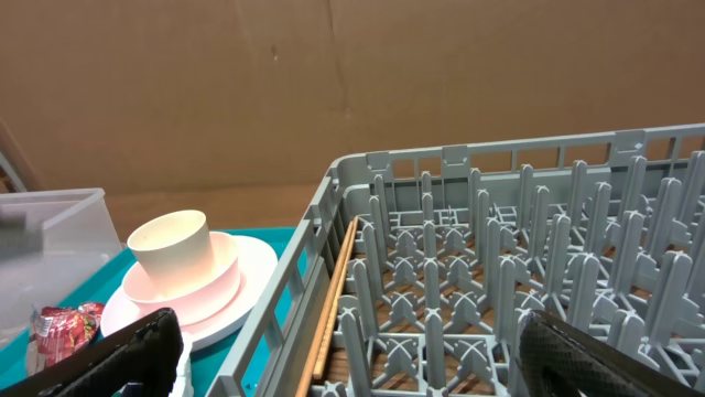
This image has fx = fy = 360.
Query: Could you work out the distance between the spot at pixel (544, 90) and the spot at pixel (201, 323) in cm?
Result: 53.9 cm.
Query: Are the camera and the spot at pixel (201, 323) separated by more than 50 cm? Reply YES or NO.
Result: NO.
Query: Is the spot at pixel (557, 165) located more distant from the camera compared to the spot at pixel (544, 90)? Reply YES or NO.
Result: NO.
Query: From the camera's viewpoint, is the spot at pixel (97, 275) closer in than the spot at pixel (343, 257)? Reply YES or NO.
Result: NO.
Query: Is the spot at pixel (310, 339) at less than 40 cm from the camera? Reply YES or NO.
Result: YES.
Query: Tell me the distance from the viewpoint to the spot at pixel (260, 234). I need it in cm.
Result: 50.0 cm.
